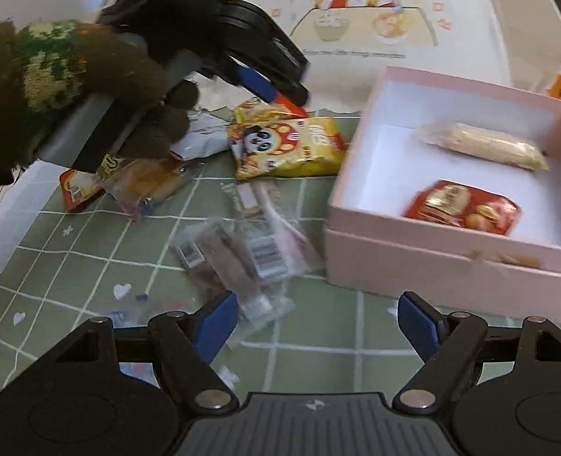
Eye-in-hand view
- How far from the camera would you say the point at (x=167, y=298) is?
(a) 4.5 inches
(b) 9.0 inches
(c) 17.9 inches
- (b) 9.0 inches
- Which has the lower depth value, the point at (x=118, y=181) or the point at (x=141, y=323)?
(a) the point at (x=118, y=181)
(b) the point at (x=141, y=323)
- (b) the point at (x=141, y=323)
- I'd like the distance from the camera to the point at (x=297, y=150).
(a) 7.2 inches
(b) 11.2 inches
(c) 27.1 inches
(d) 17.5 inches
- (b) 11.2 inches
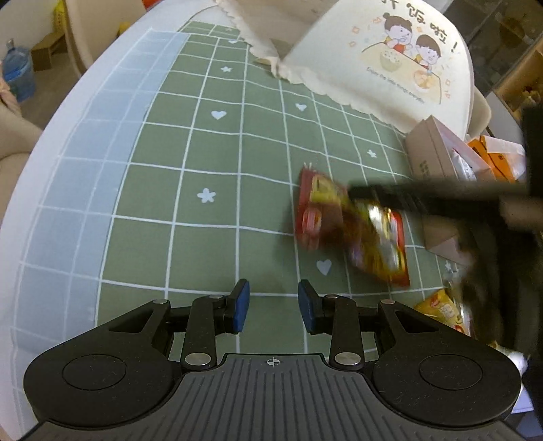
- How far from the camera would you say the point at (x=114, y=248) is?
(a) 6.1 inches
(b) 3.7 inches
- (a) 6.1 inches
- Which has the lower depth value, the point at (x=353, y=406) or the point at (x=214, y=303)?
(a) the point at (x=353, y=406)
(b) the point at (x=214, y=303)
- (a) the point at (x=353, y=406)
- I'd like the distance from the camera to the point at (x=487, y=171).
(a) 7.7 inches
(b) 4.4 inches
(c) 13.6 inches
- (c) 13.6 inches
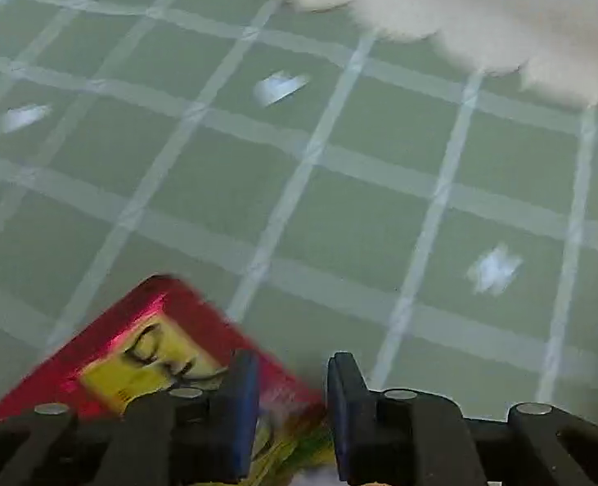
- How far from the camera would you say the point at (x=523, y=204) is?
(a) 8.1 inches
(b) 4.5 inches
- (a) 8.1 inches
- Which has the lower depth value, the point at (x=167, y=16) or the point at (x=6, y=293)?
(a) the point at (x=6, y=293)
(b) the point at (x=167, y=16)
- (a) the point at (x=6, y=293)
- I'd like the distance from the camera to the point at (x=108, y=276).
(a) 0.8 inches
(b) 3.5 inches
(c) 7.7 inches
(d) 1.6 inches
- (c) 7.7 inches
